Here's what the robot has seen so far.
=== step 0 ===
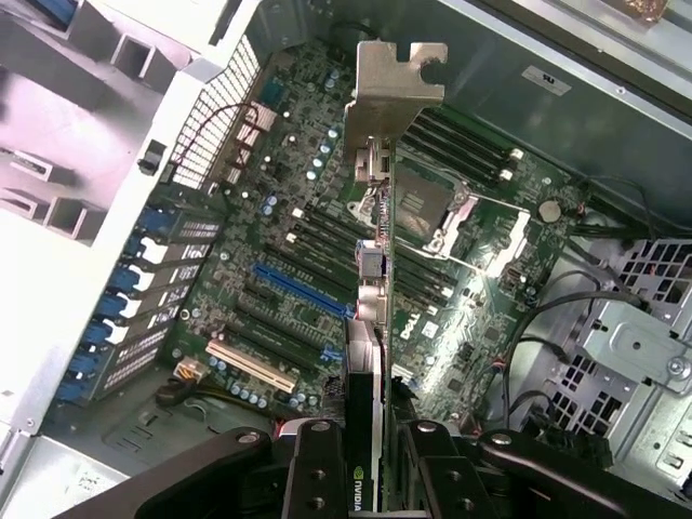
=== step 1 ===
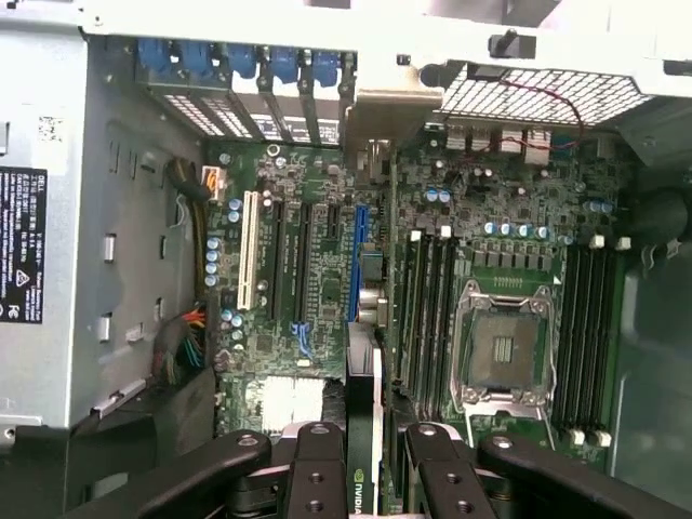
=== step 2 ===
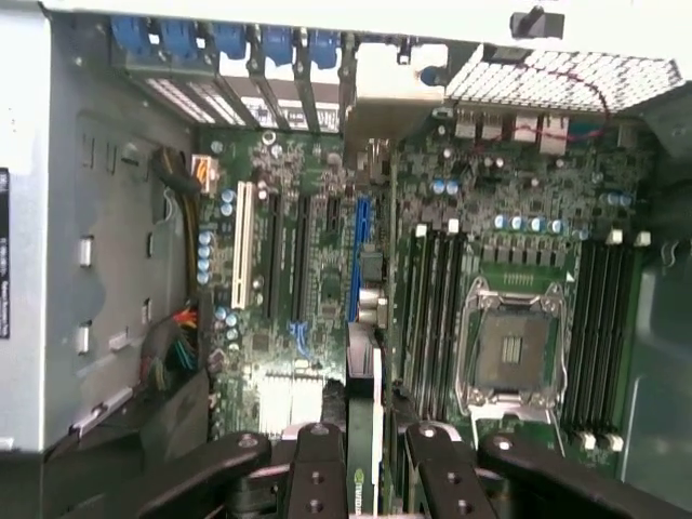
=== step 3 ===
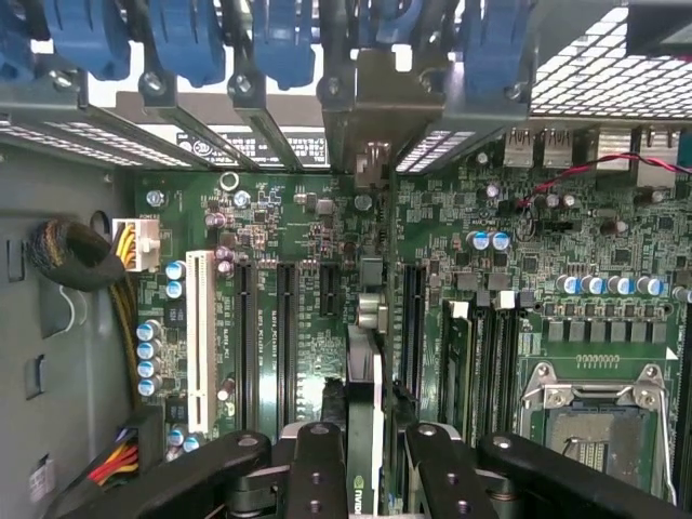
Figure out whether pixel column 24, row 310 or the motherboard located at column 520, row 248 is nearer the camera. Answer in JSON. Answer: {"estimate": "pixel column 24, row 310"}
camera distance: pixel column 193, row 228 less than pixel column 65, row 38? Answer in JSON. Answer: {"estimate": false}
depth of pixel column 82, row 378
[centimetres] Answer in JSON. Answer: {"estimate_cm": 17.8}
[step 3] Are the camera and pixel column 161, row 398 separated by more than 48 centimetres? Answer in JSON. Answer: {"estimate": false}
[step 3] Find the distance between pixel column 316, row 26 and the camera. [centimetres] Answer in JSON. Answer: {"estimate_cm": 9.0}
